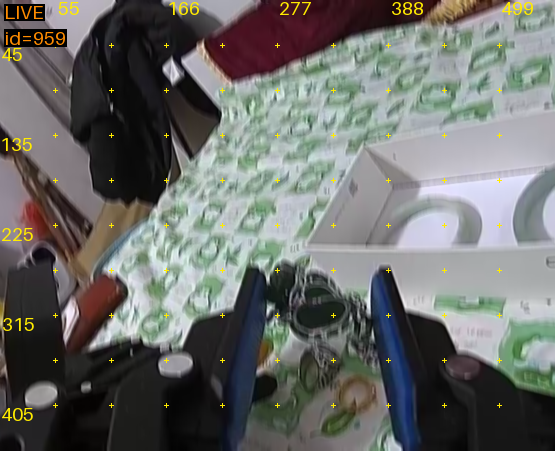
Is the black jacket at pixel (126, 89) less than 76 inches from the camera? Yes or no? Yes
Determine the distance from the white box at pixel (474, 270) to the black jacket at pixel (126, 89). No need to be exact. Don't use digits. Forty-two inches
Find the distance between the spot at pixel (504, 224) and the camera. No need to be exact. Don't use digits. Nine inches
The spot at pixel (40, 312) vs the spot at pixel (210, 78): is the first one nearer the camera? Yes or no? Yes
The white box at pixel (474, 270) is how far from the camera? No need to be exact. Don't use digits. Eight inches
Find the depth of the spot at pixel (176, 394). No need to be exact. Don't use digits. Three inches
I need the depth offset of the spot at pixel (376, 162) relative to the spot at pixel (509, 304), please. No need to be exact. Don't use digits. Four inches
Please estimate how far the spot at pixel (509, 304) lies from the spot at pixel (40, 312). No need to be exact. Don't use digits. Nine inches
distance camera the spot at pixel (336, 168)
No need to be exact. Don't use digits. Sixteen inches
